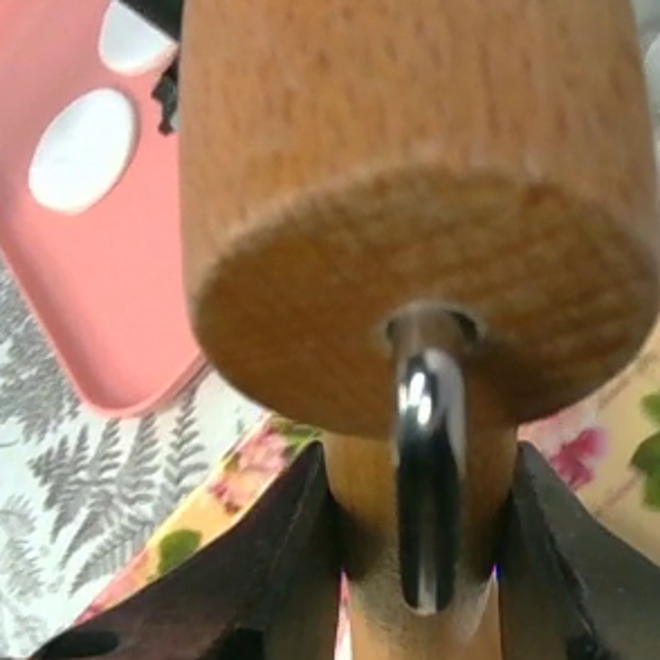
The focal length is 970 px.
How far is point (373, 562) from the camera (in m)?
0.122
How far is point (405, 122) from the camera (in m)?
0.073
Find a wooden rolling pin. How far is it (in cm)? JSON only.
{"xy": [425, 185], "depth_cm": 7.2}
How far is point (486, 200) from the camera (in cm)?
7.2
